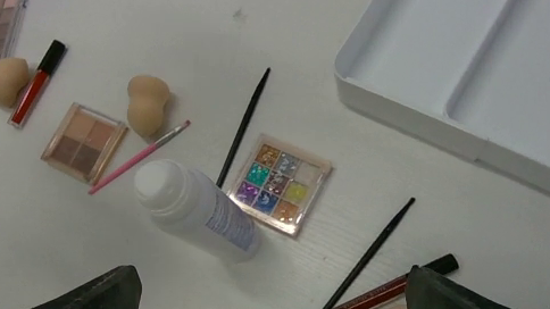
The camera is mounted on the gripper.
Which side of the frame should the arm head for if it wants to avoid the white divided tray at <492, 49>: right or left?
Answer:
Left.
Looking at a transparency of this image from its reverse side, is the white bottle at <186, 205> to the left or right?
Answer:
Right.
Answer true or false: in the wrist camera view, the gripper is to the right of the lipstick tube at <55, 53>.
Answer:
True.
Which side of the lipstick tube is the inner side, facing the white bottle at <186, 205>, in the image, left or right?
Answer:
Right.
